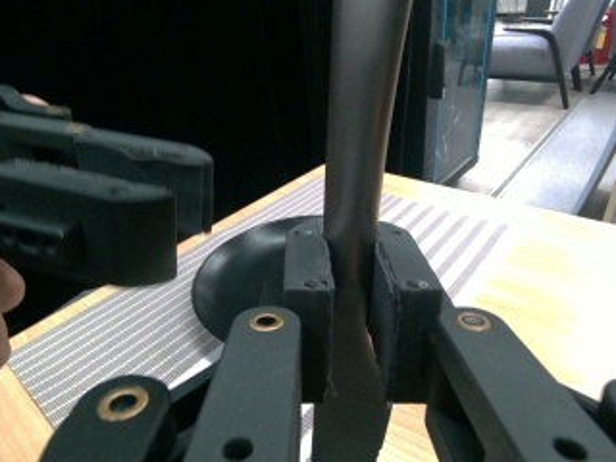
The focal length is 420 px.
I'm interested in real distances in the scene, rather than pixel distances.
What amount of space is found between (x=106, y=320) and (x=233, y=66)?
108.7 centimetres

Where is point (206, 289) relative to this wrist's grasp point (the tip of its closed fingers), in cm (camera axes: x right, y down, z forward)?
(-10.5, 4.9, 28.3)

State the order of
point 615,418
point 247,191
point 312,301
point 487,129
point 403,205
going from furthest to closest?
point 487,129 → point 247,191 → point 403,205 → point 312,301 → point 615,418

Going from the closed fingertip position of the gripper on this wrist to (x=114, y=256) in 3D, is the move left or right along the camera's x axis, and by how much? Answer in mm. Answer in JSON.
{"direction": "left", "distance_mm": 50}

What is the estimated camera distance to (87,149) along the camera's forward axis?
0.11m

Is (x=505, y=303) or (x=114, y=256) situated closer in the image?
(x=114, y=256)

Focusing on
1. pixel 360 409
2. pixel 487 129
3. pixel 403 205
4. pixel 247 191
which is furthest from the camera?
pixel 487 129

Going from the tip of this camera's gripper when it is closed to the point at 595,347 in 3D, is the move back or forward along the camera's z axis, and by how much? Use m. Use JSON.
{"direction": "forward", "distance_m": 0.209}

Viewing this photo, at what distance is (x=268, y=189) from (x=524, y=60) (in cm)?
236.3

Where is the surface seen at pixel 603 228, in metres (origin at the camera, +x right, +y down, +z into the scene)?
(0.328, -0.003, 0.459)

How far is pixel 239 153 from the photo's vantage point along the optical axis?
1.43 metres

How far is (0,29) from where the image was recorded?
2.767 feet

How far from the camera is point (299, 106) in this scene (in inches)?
61.99

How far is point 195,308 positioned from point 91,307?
0.14 meters

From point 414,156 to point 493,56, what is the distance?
1986 mm

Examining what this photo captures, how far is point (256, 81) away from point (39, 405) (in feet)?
4.09

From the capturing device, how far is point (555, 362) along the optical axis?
1.025 feet

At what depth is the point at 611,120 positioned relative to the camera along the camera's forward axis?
262.0 cm

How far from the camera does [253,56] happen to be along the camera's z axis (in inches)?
53.14

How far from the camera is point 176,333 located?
377mm

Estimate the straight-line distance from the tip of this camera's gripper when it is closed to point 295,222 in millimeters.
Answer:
367

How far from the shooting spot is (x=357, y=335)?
0.306ft

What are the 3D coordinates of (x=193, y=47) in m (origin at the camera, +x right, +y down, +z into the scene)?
(-0.324, -0.520, 1.180)

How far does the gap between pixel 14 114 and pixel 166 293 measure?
0.31 metres

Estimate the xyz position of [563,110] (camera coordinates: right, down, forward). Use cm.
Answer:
(176.1, -83.2, 285.9)

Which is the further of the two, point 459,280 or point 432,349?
point 459,280
